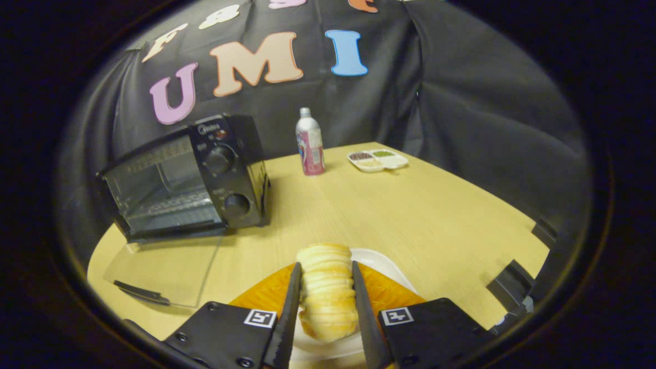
### Say which is more distant from the camera: the point at (207, 106) or the point at (200, 239).
the point at (207, 106)

### Distance of the point at (424, 227) from the lens?
23.4 cm

### Find the depth of the point at (255, 159).
30.6 cm

